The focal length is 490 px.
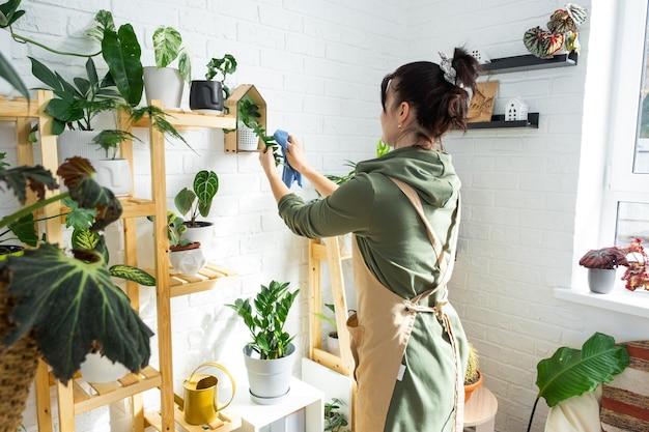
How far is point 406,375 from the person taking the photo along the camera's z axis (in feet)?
4.10

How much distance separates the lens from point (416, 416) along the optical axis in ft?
4.13

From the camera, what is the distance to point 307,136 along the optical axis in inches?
81.5

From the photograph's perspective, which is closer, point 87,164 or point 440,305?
point 87,164

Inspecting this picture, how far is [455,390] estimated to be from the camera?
4.50 feet

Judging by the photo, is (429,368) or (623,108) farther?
(623,108)

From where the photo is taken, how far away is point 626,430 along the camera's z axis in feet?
5.62

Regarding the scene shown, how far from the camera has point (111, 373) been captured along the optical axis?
123 cm

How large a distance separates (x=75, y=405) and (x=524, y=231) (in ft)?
5.86

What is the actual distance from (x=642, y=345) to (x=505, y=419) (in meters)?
0.71

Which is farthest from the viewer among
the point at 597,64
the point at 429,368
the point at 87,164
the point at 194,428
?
the point at 597,64

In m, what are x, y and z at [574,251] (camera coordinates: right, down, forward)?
(1.02, 0.14, 2.00)

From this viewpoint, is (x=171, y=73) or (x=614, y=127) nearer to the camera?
(x=171, y=73)

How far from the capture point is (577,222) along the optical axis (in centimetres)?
199

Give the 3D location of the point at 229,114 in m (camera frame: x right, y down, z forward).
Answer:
(-0.31, -0.33, 1.62)

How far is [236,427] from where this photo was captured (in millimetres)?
1619

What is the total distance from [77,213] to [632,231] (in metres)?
2.08

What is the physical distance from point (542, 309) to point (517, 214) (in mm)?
413

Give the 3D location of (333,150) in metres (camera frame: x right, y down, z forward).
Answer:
(0.04, -0.29, 2.20)

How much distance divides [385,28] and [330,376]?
5.35ft

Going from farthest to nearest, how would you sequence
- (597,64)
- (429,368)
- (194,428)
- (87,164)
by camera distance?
1. (597,64)
2. (194,428)
3. (429,368)
4. (87,164)

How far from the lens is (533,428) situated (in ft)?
6.91

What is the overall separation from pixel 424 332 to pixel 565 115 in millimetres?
1204
